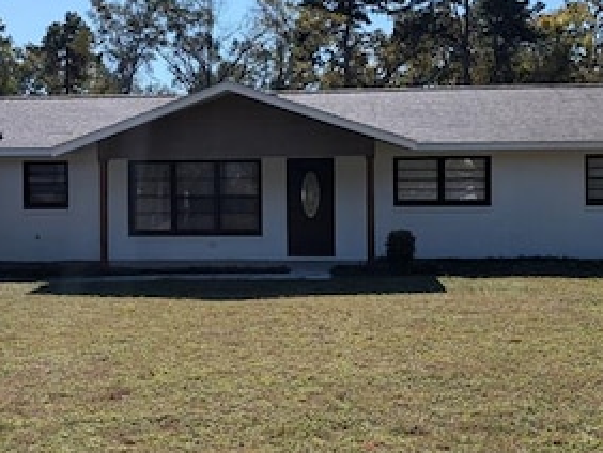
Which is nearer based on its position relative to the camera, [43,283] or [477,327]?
[477,327]

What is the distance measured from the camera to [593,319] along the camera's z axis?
11.0 metres

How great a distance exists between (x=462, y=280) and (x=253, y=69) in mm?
35005

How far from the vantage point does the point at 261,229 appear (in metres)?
17.8

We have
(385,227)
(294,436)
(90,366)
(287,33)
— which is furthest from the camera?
(287,33)

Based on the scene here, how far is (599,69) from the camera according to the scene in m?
43.4

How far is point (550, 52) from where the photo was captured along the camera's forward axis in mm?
44311

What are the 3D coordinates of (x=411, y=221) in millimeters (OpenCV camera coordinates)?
(2041, -113, 17884)

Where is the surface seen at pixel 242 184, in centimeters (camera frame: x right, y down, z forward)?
(-113, -80, 1778)

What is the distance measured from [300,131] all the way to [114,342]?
25.6 feet

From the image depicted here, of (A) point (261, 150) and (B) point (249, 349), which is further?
(A) point (261, 150)

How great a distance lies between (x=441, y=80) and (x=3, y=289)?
38.6 m

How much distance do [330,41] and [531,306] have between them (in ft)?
122

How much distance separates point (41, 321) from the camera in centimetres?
1092

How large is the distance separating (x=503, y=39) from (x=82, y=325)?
1556 inches

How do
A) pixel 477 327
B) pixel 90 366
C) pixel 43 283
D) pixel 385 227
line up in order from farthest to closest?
1. pixel 385 227
2. pixel 43 283
3. pixel 477 327
4. pixel 90 366

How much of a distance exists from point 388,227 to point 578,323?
7.42 meters

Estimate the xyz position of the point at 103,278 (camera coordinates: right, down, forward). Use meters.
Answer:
(-3.29, 0.88, 15.40)

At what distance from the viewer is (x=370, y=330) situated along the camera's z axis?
33.7ft

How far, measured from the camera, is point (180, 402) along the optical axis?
7.03 m

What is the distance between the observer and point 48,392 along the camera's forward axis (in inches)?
289

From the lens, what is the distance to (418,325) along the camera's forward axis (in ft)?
34.6

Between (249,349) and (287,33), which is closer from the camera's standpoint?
(249,349)
